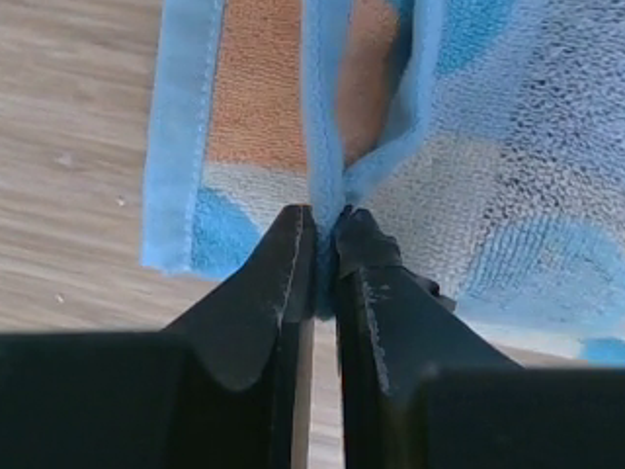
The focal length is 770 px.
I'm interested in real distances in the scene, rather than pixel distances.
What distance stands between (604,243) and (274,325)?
0.121m

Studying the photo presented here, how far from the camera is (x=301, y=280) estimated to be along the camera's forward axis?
11.8 centimetres

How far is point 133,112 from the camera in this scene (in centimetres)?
22.0

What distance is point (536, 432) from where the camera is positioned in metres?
0.033

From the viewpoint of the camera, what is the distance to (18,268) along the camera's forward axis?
25.0 cm

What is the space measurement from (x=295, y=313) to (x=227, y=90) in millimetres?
107

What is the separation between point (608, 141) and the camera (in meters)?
0.178

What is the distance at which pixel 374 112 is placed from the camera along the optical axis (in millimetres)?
191

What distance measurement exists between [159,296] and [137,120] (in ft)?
0.188

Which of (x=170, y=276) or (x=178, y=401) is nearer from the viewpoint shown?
(x=178, y=401)

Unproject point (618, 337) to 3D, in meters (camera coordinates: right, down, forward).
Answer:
(0.080, 0.026, 0.200)

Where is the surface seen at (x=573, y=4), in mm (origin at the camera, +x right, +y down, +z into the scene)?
(60, -53, 169)

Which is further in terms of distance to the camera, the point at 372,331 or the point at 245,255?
the point at 245,255

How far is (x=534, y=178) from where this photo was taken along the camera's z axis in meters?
0.184

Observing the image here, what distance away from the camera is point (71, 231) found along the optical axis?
9.49 inches

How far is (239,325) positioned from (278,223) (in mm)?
49

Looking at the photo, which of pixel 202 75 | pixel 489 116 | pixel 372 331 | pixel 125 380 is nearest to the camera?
pixel 125 380

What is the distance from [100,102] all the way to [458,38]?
106 millimetres

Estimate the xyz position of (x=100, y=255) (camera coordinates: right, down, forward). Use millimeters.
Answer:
(-66, 6, 242)

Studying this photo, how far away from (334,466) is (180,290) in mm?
78

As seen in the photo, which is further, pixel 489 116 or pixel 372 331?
pixel 489 116

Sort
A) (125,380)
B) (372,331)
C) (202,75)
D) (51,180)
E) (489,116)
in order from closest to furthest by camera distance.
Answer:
(125,380) → (372,331) → (489,116) → (202,75) → (51,180)

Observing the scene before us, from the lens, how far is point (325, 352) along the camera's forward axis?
242 millimetres
